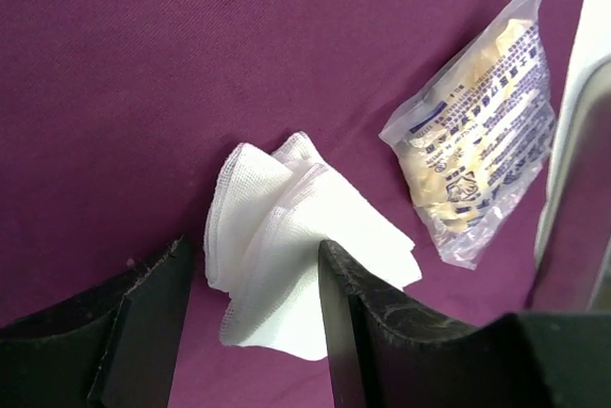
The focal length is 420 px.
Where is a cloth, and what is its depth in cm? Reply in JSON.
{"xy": [279, 204], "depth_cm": 13.8}
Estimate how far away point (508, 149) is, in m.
0.19
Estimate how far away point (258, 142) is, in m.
0.15
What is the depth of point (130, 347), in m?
0.09
